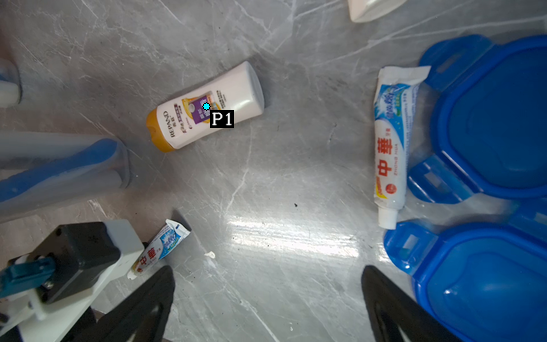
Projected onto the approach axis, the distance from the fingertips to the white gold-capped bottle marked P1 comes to 100 mm.
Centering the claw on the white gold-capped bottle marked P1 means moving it 52 mm to the left and 58 mm up.
